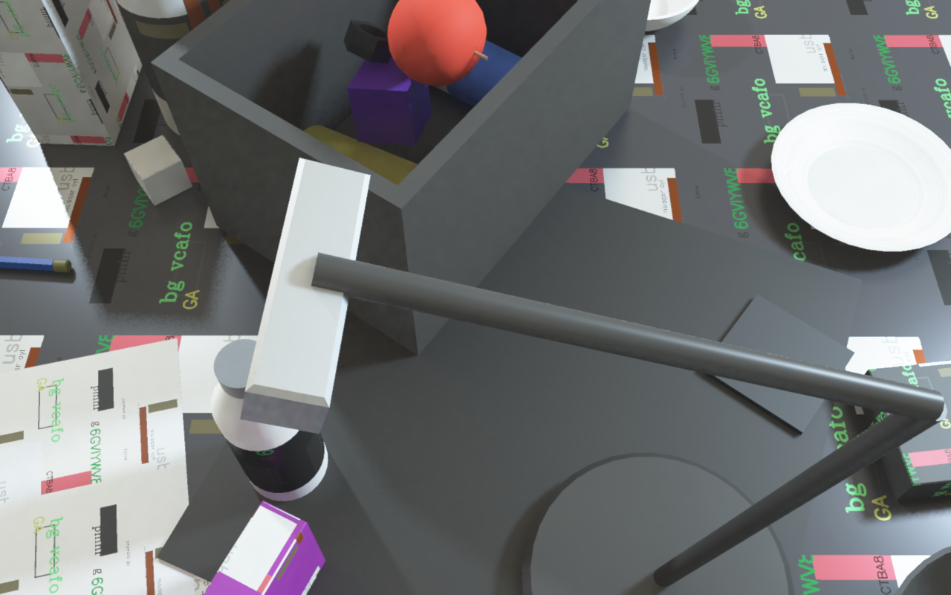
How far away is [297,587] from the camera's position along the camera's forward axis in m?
0.537

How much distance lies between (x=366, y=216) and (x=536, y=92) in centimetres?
14.2

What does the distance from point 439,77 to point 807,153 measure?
0.326 meters

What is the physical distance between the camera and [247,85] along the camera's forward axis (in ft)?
2.096

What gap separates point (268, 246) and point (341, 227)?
39.0cm

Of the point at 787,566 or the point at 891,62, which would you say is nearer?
the point at 787,566

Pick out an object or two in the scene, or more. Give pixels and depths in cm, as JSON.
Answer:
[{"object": "block", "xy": [388, 105], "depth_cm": 64.3}, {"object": "plate", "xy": [865, 176], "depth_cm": 73.5}]

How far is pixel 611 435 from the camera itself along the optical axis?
616mm

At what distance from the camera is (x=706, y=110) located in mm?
780

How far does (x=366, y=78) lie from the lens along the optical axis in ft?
2.129

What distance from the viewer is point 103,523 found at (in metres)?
0.586

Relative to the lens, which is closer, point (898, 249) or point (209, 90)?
point (209, 90)

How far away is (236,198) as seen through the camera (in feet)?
2.118

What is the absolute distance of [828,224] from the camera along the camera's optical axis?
0.699 meters

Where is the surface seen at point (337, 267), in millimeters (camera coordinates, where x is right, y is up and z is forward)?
(-44, 10, 286)

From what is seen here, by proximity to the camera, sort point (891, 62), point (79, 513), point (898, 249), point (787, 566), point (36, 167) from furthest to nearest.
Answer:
point (891, 62), point (36, 167), point (898, 249), point (79, 513), point (787, 566)

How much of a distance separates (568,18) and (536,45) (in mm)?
33

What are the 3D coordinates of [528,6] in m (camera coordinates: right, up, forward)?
(0.044, 0.241, 0.750)
